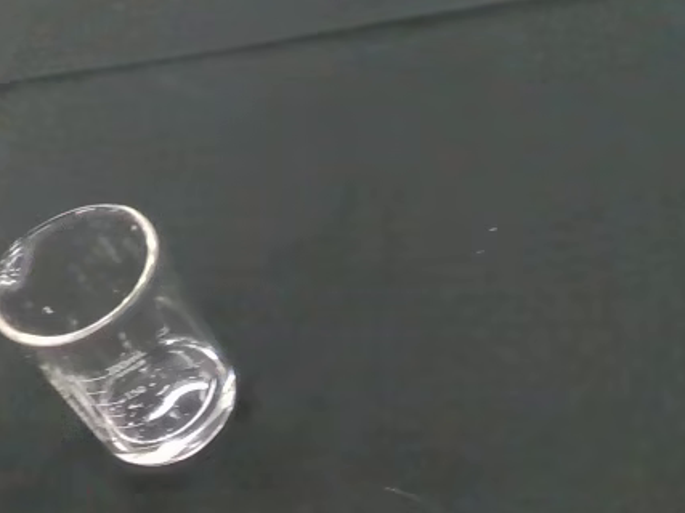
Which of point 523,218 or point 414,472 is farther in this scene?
point 523,218

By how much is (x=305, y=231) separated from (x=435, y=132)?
0.089 meters

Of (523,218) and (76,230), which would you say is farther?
(523,218)

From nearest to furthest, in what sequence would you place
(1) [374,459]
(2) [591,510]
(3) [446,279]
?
(2) [591,510] < (1) [374,459] < (3) [446,279]

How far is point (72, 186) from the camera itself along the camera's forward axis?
55.8 centimetres

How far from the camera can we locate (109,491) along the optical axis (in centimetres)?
41.5

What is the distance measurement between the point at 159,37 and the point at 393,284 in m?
0.283

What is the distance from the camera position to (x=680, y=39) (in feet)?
1.691

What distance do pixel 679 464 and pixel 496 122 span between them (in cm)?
21.0

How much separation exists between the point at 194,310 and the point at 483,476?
132mm

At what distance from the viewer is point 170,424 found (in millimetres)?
403

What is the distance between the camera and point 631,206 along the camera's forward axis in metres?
0.448

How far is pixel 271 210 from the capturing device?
1.655ft

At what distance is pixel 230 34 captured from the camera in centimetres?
62.2

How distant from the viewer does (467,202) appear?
474 mm

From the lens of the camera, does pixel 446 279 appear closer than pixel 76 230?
No

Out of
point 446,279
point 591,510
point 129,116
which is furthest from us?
point 129,116

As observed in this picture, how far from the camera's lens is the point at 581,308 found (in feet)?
1.369

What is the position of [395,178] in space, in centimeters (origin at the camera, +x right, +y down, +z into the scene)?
(2.7, -4.0, 49.7)

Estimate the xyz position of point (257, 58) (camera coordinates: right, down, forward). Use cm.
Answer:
(-5.2, -12.1, 59.7)

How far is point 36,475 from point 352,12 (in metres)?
0.334

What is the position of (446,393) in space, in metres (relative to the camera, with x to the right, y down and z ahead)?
(0.043, 0.057, 0.405)

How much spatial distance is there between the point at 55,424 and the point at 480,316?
7.83 inches
